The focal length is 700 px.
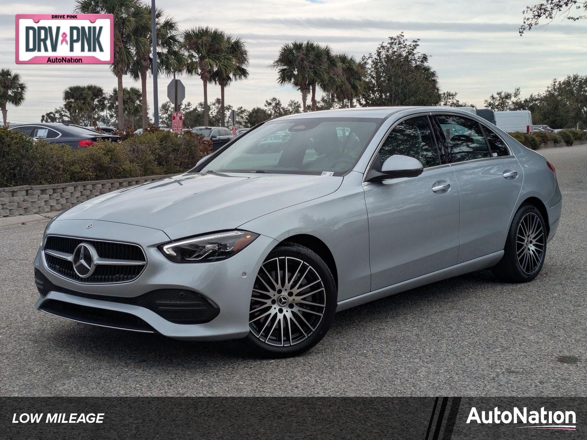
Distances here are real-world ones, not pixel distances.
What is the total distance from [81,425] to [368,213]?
221 centimetres

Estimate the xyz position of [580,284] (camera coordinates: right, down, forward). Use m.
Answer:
(2.48, 0.56, 6.03)

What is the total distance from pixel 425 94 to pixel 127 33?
725 inches

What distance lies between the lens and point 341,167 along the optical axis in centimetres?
481

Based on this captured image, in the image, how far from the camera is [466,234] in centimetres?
539

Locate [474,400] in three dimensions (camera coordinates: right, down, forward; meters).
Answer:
(0.91, 0.91, 3.51)

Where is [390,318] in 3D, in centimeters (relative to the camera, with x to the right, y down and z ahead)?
(70, 72, 509)

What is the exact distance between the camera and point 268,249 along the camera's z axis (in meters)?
3.96

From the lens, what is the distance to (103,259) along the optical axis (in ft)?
13.0

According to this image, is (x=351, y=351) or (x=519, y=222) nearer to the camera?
(x=351, y=351)

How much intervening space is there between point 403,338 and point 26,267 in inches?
174

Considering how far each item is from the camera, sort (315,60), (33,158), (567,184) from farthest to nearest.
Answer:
(315,60)
(567,184)
(33,158)

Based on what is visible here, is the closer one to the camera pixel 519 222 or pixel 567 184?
pixel 519 222

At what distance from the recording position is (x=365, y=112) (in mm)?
5387

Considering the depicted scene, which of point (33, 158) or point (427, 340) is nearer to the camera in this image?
point (427, 340)

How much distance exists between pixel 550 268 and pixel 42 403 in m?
4.93

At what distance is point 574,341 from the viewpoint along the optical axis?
4488mm

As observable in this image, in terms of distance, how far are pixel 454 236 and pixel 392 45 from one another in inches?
1496

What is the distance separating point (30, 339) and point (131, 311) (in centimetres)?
122

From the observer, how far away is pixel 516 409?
134 inches

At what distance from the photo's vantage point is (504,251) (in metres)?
5.88

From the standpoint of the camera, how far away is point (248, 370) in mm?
3979

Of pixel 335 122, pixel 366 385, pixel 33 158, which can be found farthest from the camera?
pixel 33 158
